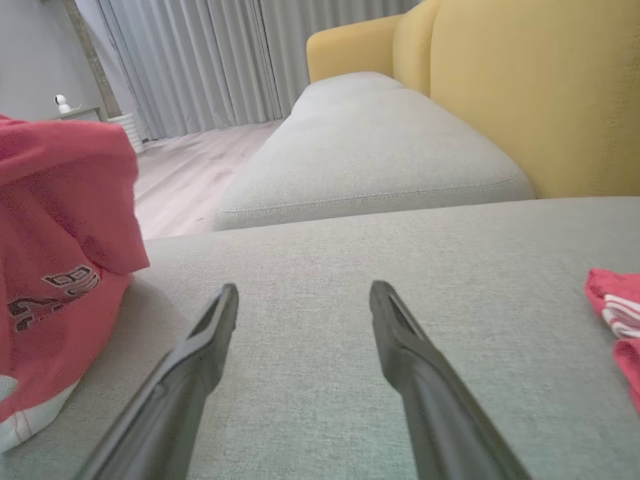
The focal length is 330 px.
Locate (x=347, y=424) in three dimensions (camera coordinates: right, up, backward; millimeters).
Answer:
(14, -93, -159)

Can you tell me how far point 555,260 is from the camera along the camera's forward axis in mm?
258

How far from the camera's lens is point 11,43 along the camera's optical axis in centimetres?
223.7

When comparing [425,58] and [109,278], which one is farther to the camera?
[425,58]

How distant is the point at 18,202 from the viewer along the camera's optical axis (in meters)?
0.161

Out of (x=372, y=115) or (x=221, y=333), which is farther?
(x=372, y=115)

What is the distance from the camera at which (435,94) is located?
1319 millimetres

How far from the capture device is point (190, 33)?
129.09 inches

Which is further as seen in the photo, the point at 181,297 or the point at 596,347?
the point at 181,297

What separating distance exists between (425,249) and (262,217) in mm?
334

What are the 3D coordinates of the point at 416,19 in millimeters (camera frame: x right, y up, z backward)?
(426, 977, -1543)

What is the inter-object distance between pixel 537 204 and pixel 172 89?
3.967 m

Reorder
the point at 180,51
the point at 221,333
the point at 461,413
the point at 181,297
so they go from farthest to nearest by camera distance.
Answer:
the point at 180,51
the point at 181,297
the point at 221,333
the point at 461,413

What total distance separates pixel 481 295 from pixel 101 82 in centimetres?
368.8

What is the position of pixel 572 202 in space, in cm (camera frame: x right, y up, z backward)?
(27.2, 4.0, -36.9)

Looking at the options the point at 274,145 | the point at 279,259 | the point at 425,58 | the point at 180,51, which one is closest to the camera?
the point at 279,259

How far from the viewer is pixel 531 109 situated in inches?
23.45

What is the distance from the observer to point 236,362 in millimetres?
200

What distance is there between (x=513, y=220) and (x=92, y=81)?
378.2 cm

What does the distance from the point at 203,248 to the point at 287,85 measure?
344.1 centimetres

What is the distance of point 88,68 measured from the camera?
9.640 feet

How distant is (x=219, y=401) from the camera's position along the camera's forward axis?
6.95 inches

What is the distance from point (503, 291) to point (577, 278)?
5.5 cm
